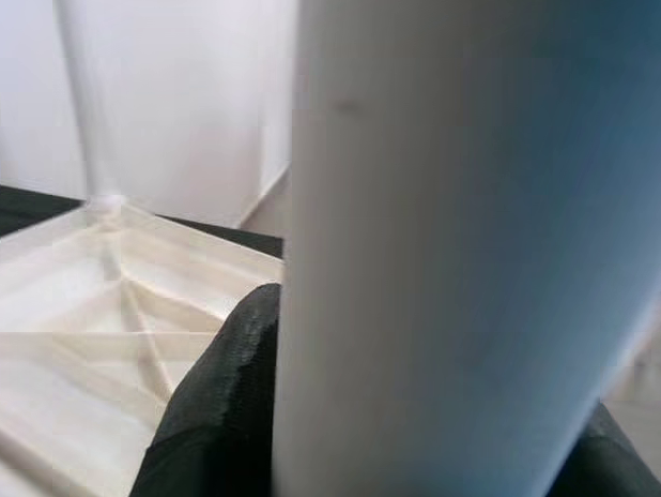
**Question:** distance camera pixel (527, 147)
**Answer:** 4.5 cm.

**Question:** Need depth of pixel (435, 374) from the camera.
**Answer:** 5.6 cm.

**Question:** Give me the depth of pixel (605, 107).
**Answer:** 4.3 cm.

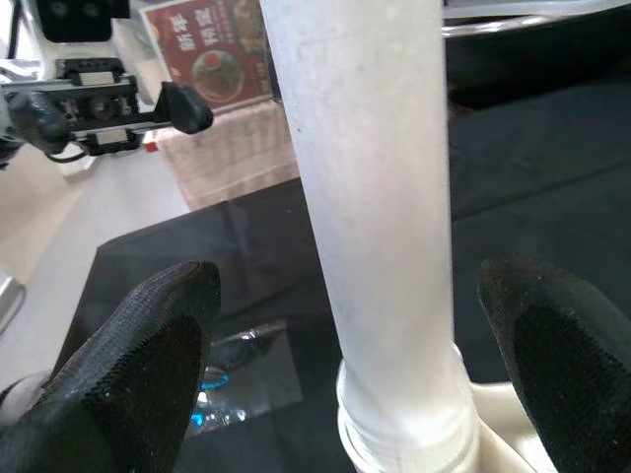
**Question:** distance camera pixel (266, 365)
**Answer:** 22.9 cm.

**Question:** Need depth of pixel (93, 375) from the camera.
**Answer:** 5.8 cm.

**Question:** Give me the depth of pixel (173, 282).
**Answer:** 7.9 cm.

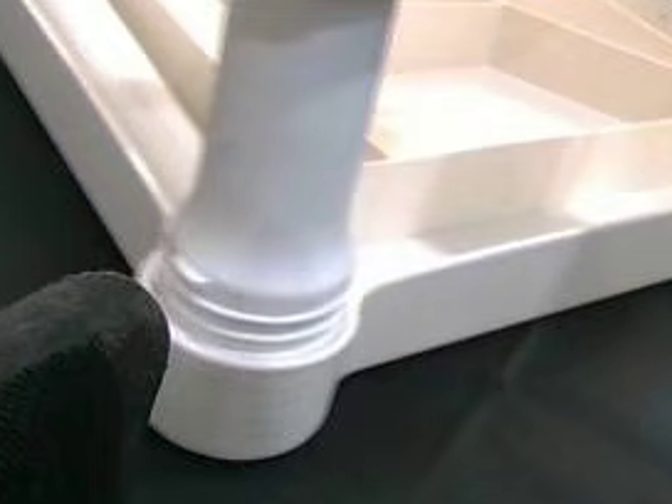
**Question:** distance camera pixel (601, 166)
**Answer:** 39.0 cm.

**Question:** Need depth of pixel (534, 339) from the camera.
**Answer:** 34.0 cm.

**Question:** Give me the depth of pixel (65, 384).
**Answer:** 8.0 cm.

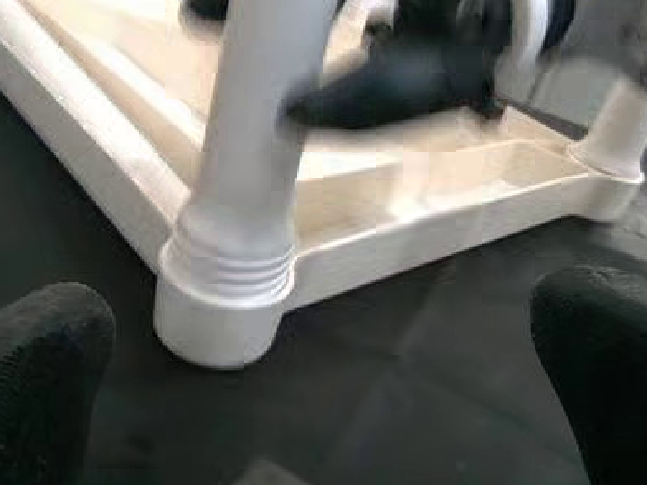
**Question:** distance camera pixel (264, 121)
**Answer:** 23.1 cm.

**Question:** Need depth of pixel (121, 228) from the camera.
**Answer:** 32.6 cm.

**Question:** Give me the depth of pixel (358, 63).
**Answer:** 22.4 cm.

